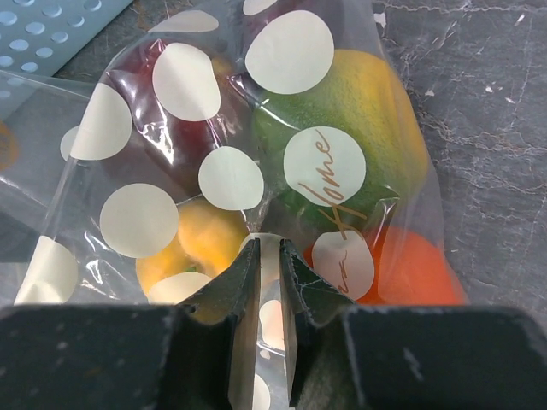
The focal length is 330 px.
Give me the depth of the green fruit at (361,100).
Maybe 4.6 inches.
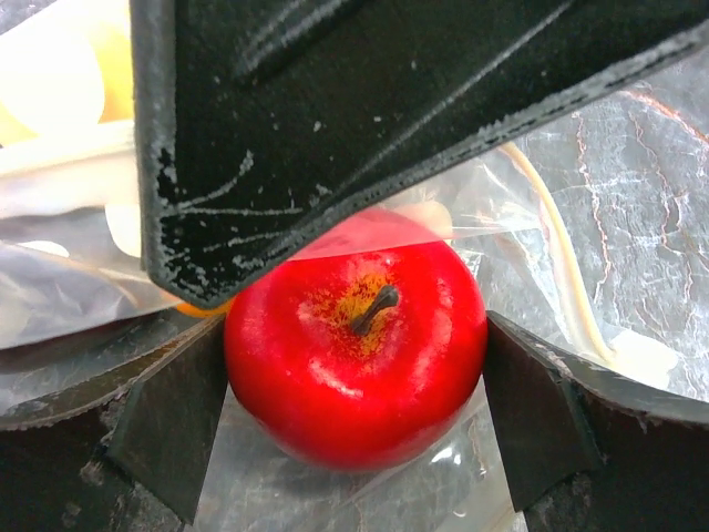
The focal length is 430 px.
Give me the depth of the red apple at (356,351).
Maybe 4.4 inches.
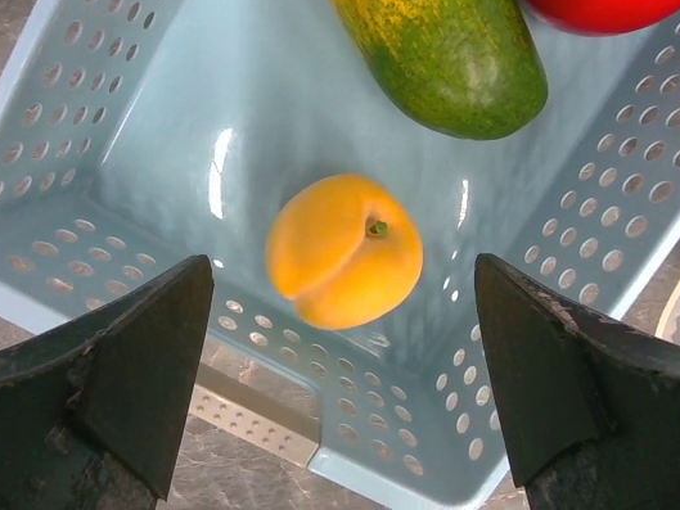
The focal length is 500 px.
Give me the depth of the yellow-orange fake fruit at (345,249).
Maybe 7.3 inches.
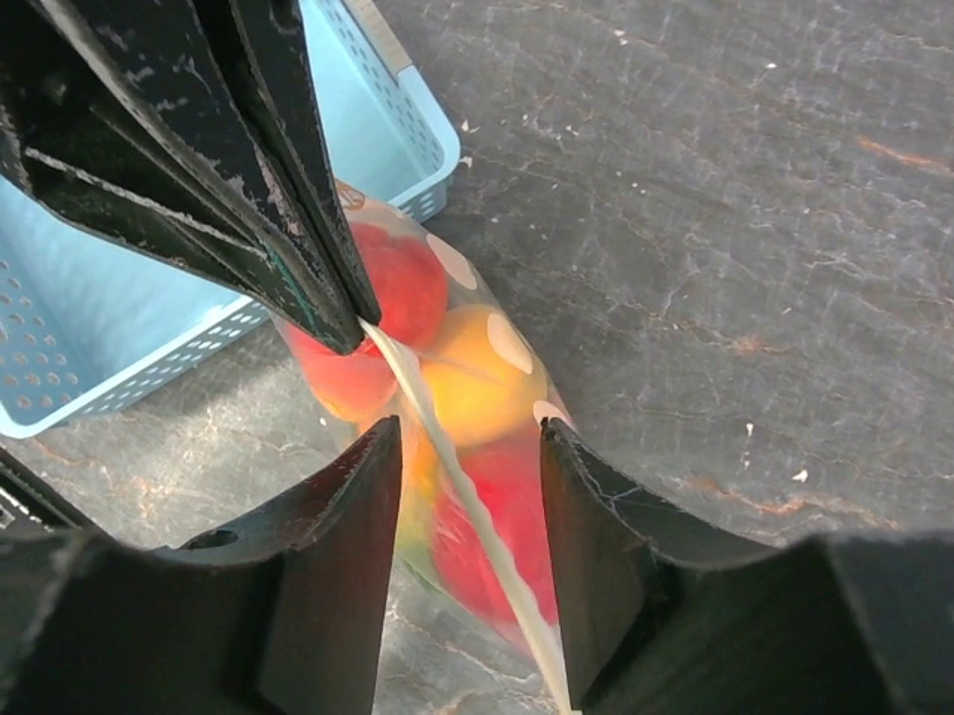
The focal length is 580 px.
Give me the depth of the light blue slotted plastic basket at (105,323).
Maybe 15.5 inches.
